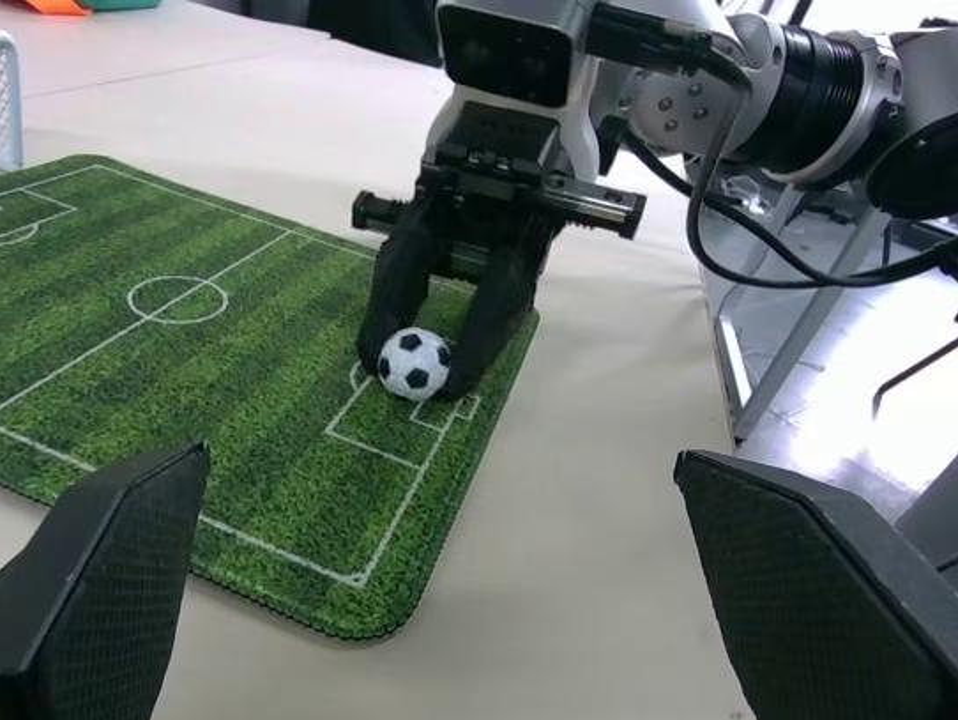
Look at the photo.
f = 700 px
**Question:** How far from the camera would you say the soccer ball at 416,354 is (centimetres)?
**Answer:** The camera is 21.2 cm from the soccer ball at 416,354.

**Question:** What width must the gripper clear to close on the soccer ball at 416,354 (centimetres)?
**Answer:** 2.2 cm

